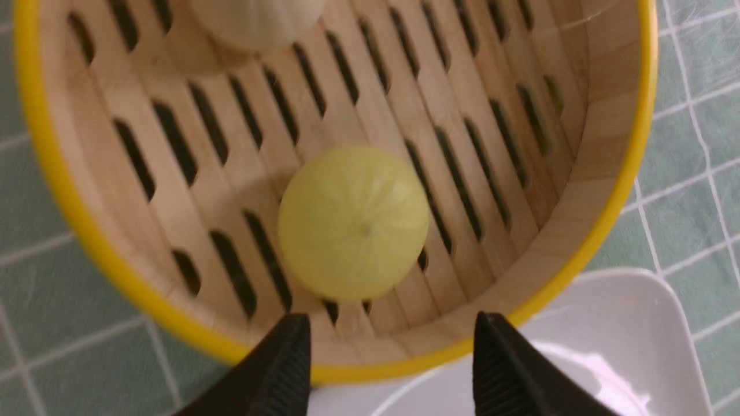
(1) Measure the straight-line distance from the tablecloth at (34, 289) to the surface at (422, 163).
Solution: around 16.2 centimeters
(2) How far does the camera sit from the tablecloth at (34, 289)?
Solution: around 20.7 centimeters
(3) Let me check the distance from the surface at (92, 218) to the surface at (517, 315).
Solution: around 14.4 centimeters
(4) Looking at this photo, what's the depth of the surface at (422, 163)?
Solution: around 21.8 centimeters
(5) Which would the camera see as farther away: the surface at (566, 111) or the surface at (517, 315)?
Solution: the surface at (566, 111)
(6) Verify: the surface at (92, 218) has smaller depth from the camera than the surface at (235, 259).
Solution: yes
